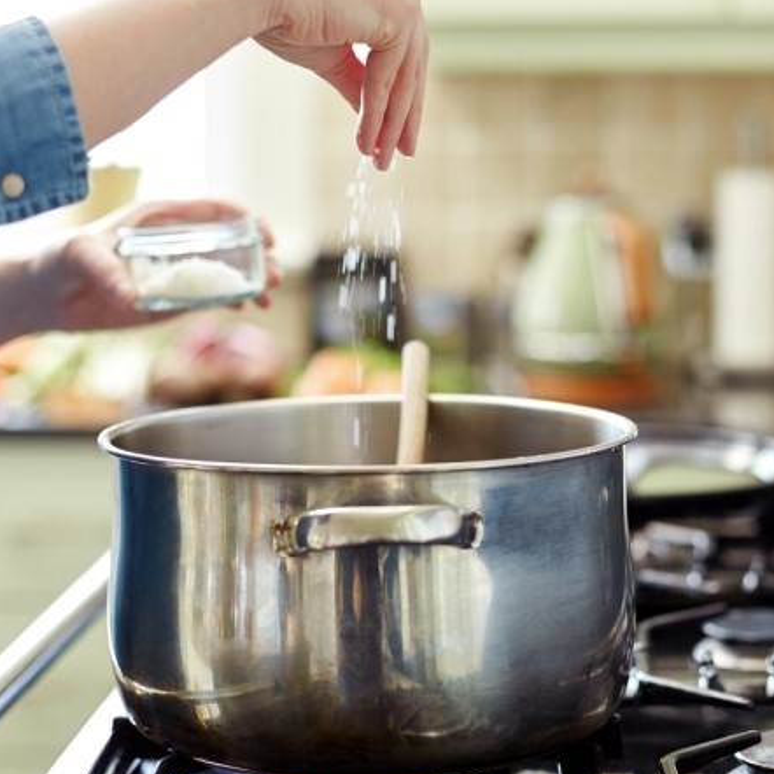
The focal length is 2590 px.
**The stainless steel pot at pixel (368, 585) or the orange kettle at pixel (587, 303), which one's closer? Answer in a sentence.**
Comparing the orange kettle at pixel (587, 303) with the stainless steel pot at pixel (368, 585), the nearer to the camera is the stainless steel pot.

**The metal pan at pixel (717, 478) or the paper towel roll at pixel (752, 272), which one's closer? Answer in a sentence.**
Comparing the paper towel roll at pixel (752, 272) with the metal pan at pixel (717, 478), the nearer to the camera is the metal pan.

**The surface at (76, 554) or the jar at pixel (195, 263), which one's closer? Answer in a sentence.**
Comparing the jar at pixel (195, 263) with the surface at (76, 554), the nearer to the camera is the jar at pixel (195, 263).

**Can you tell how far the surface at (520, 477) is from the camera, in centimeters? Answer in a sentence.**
The camera is separated from the surface at (520, 477) by 128.8 cm.

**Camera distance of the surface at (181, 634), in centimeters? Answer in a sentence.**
The distance between the lens and the surface at (181, 634) is 130.8 cm.

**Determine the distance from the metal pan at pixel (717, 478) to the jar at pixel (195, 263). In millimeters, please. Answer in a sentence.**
distance from the metal pan at pixel (717, 478) to the jar at pixel (195, 263) is roughly 508 mm

